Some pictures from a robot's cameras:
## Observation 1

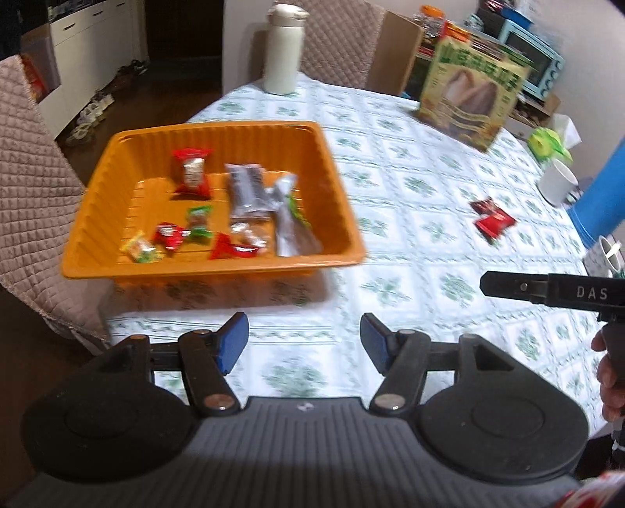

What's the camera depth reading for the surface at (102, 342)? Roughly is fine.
Approximately 527 mm.

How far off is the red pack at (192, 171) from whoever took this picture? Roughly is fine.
Approximately 314 mm.

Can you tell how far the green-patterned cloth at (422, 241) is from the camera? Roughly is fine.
The depth is 350 mm.

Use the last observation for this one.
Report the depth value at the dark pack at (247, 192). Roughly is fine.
I'd estimate 321 mm.

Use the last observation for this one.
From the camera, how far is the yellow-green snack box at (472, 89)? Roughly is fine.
It's 441 mm away.

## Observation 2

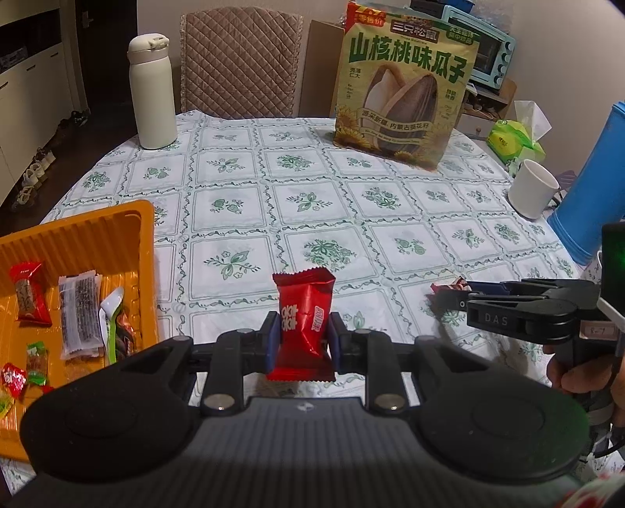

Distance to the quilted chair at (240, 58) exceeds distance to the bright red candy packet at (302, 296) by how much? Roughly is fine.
The quilted chair at (240, 58) sits 718 mm further back.

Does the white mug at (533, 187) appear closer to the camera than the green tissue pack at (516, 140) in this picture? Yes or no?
Yes

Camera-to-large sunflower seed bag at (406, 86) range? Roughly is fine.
Around 354 mm.

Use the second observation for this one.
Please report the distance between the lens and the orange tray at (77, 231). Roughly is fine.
I'd say 207 mm.

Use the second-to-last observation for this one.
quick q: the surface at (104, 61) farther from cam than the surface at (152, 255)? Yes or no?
Yes

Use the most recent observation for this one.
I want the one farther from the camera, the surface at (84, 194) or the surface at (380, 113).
The surface at (380, 113) is the farther one.

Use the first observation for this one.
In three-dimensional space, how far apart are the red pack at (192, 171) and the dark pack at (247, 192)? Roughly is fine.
About 71 mm apart.

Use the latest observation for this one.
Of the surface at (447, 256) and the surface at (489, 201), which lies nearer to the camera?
The surface at (447, 256) is in front.

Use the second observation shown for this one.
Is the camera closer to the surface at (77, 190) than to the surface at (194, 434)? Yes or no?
No

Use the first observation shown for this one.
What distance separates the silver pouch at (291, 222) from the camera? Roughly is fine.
307 mm.

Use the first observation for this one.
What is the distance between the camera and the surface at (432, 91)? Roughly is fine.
Its depth is about 488 mm.

